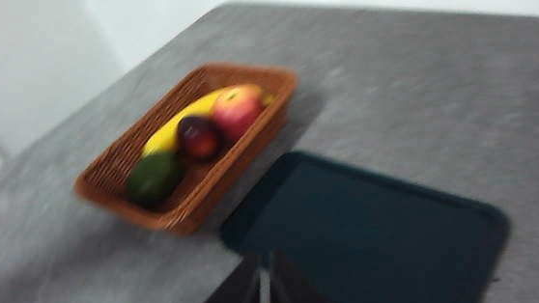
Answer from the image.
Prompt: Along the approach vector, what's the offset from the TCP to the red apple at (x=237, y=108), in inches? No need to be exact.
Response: 17 in.

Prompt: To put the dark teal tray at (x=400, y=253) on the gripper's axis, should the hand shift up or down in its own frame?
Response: Down.

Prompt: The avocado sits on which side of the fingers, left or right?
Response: Left.

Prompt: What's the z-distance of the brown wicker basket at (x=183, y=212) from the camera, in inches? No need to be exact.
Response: 18 in.

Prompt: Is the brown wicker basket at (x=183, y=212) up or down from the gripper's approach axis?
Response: Down.

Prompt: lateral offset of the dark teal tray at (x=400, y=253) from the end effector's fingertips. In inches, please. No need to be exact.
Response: Right by 5 in.

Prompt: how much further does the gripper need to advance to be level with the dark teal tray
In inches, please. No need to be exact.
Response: 10 in.

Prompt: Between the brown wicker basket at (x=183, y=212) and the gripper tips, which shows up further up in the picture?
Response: The brown wicker basket at (x=183, y=212).

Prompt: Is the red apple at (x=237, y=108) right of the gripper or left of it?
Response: Left.

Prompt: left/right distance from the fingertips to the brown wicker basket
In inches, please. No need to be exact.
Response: Left by 3 in.

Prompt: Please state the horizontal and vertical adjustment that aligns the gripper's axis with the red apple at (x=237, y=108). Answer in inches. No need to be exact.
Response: Left by 1 in / down by 3 in.

